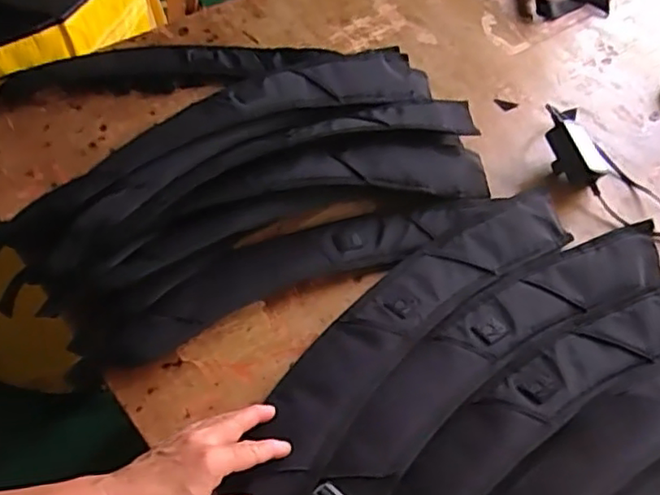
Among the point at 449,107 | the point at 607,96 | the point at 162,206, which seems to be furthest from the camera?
the point at 607,96

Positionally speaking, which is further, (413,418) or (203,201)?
(203,201)

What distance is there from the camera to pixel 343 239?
2.106 feet

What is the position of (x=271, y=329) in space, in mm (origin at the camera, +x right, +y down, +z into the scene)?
(-56, 77, 584)

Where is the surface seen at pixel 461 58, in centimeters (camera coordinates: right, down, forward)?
(17.7, -25.7, 89.9)

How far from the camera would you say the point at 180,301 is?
1.851 feet

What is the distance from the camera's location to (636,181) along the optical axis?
76.4cm

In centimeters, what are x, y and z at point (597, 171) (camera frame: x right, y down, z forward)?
(29.3, -8.3, 73.2)

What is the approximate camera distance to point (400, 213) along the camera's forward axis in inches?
26.96

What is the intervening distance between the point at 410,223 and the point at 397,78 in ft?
0.68

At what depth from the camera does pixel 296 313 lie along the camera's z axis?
1.966ft

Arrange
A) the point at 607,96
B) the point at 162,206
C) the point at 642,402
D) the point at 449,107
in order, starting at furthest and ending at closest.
the point at 607,96
the point at 449,107
the point at 162,206
the point at 642,402

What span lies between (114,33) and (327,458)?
28.33 inches

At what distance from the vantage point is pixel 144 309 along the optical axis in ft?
1.81

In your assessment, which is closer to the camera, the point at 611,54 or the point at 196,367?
the point at 196,367

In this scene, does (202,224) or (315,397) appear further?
(202,224)

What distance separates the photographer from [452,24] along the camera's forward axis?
3.129 ft

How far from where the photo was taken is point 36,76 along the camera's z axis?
79.4 centimetres

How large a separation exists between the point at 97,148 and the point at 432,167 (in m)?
0.38

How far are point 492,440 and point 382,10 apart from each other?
0.69 meters

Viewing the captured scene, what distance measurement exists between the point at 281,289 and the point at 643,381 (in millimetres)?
318

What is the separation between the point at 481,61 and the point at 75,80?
53.9 centimetres

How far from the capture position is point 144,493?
41.2 cm
